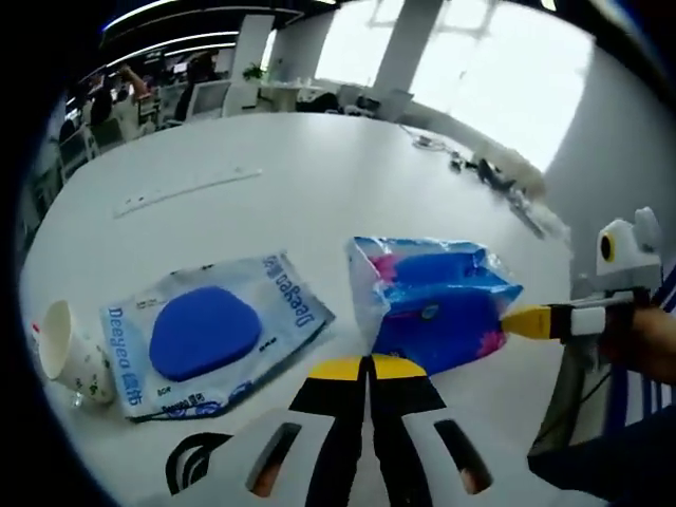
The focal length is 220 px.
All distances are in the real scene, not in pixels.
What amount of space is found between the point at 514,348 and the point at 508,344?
13 mm

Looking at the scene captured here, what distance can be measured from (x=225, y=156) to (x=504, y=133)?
7.340ft

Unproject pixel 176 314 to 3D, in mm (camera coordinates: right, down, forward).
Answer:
(-160, 47, 144)

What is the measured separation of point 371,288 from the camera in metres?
0.139

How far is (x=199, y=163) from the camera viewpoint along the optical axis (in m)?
0.349

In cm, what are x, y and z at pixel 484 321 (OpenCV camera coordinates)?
(9.7, 4.8, 15.1)

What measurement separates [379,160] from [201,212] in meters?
0.450

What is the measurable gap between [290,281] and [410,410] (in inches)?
6.39

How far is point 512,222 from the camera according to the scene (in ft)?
1.779

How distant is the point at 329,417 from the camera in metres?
0.061

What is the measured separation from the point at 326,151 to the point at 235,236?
36.2 cm

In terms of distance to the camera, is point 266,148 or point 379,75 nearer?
point 266,148

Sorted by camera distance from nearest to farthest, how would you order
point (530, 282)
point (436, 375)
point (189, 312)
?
1. point (189, 312)
2. point (436, 375)
3. point (530, 282)

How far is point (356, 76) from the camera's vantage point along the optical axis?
8.223 feet

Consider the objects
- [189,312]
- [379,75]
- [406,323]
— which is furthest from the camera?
[379,75]

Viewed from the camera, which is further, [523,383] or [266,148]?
[266,148]

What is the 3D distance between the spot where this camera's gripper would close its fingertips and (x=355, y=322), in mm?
86

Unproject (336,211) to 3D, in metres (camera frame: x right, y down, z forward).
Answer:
(-0.035, -0.073, 0.330)

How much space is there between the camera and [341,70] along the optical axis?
2602 millimetres

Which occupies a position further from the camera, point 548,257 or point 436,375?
point 548,257

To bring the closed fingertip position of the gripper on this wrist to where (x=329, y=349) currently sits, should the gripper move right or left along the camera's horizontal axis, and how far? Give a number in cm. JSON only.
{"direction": "left", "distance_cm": 2.4}

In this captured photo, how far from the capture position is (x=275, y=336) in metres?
0.169

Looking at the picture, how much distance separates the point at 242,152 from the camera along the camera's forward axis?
1.353 feet

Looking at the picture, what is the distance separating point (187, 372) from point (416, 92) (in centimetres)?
282.4

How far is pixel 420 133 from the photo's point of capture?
43.96 inches

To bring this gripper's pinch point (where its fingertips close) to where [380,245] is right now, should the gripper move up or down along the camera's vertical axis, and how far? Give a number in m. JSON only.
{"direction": "up", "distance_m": 0.061}

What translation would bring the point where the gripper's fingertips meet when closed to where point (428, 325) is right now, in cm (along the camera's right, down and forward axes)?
(4.6, -0.9, 1.0)
